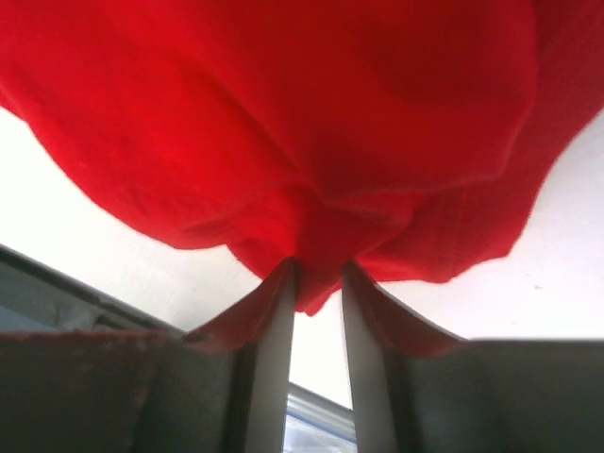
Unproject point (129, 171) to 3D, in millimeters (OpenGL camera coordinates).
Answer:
(-66, 23, -139)

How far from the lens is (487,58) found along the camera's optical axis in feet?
0.290

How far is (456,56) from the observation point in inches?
3.54

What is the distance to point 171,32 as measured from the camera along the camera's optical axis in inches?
4.04

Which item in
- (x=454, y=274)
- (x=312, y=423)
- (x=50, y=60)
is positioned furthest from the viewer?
(x=312, y=423)

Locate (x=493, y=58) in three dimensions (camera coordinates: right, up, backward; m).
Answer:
(0.046, 0.042, -0.088)

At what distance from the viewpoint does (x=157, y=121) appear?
127 mm

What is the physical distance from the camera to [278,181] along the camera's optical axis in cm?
13.1

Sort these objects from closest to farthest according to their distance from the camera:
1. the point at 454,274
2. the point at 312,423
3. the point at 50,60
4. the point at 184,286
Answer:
the point at 50,60, the point at 454,274, the point at 184,286, the point at 312,423

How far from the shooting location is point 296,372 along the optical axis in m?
0.327

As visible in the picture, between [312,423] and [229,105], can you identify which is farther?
[312,423]

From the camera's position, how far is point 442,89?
95mm

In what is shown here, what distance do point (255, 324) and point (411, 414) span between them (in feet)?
0.141

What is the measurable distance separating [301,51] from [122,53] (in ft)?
0.196

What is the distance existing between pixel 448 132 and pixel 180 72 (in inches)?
3.23

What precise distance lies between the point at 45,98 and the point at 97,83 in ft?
0.056

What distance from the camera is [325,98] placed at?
0.315 feet

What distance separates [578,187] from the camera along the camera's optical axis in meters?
0.122

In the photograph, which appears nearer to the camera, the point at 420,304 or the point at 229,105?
the point at 229,105

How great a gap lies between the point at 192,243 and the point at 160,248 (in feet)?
0.218

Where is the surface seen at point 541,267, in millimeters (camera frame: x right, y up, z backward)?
(100, -15, -153)

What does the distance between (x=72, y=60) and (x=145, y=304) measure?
225 mm
